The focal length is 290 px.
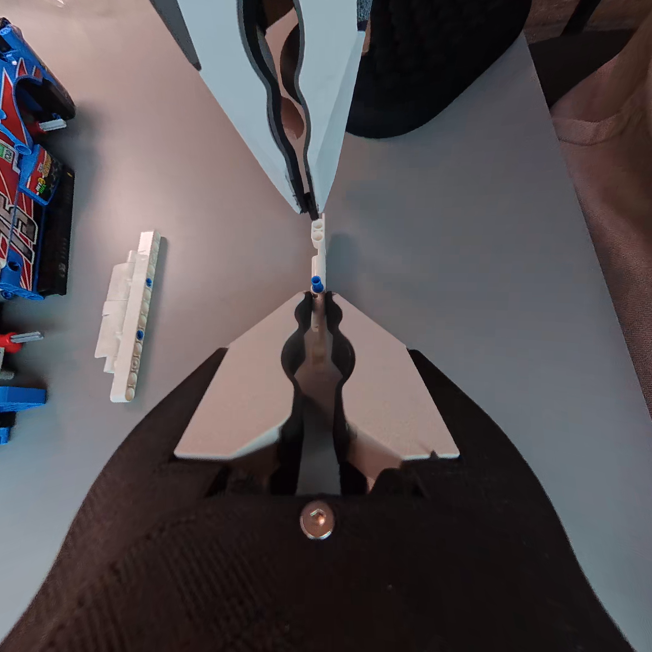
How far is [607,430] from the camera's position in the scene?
0.447 ft

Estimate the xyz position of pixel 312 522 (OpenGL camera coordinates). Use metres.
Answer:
(-0.003, -0.036, -0.053)

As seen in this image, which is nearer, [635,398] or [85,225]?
[635,398]

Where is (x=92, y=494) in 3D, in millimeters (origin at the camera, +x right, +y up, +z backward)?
(-47, -34, -57)

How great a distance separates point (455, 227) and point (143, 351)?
193mm

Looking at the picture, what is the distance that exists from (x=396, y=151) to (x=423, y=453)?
0.192 meters

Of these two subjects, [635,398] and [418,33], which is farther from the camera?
[418,33]

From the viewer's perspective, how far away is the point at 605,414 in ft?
0.454

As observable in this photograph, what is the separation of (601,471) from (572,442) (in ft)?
0.049

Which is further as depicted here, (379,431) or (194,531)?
(379,431)

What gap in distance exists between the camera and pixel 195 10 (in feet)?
0.310

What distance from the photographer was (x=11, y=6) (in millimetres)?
263

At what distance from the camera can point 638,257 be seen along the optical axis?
0.514ft

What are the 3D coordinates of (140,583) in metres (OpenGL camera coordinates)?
(-0.028, -0.038, -0.043)

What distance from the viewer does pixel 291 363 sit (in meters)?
0.100

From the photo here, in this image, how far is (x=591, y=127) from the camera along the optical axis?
0.621 ft

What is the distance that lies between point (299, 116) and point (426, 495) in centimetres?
20.4

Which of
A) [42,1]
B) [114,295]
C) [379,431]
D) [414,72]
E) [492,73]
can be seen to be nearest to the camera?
[379,431]

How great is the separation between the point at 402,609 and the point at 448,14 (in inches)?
11.96

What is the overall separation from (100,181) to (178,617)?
0.252 meters

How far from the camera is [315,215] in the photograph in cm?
14.5

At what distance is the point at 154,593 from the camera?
42mm

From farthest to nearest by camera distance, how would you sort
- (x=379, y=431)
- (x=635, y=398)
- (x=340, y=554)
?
(x=635, y=398)
(x=379, y=431)
(x=340, y=554)
